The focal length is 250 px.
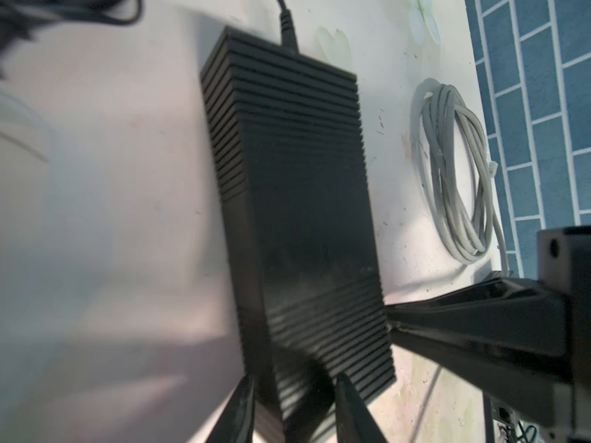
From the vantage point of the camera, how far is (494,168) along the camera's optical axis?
16.28 inches

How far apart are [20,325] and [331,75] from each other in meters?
0.137

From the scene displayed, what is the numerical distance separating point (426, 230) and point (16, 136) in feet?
0.851

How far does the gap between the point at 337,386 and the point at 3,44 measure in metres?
0.136

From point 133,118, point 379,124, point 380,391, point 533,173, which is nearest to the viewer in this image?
point 133,118

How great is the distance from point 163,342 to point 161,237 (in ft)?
0.109

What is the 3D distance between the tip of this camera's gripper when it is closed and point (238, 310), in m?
0.033

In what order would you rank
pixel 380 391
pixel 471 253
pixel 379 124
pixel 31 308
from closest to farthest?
pixel 31 308 < pixel 380 391 < pixel 379 124 < pixel 471 253

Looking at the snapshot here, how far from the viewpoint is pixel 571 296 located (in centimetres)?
8.8

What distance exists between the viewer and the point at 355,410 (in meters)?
0.069

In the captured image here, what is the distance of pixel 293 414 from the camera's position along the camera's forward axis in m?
0.082

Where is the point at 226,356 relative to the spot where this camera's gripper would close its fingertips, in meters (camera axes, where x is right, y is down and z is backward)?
(-0.025, -0.008, -0.005)

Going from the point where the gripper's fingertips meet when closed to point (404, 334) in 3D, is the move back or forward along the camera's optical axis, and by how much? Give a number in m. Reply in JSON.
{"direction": "forward", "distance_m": 0.037}

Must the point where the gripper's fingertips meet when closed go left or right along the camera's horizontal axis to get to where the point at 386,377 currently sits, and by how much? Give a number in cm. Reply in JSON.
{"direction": "right", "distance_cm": 4.6}

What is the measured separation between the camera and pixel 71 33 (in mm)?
79

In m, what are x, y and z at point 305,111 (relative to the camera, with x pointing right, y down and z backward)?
(0.004, -0.042, -0.107)

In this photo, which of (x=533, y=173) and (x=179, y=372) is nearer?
(x=179, y=372)

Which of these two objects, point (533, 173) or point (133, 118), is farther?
point (533, 173)

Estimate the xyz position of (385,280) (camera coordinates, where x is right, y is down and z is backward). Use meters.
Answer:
(0.064, 0.040, -0.177)

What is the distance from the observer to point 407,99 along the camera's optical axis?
9.25 inches

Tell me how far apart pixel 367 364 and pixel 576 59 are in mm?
559

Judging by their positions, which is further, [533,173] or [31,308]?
[533,173]

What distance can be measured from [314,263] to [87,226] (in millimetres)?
75

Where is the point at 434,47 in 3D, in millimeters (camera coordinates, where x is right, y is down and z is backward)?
(157, -182, -297)

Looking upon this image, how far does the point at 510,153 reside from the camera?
1.536 ft

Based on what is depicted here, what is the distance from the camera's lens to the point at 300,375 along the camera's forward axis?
0.281ft

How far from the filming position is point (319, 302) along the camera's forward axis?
9.4 centimetres
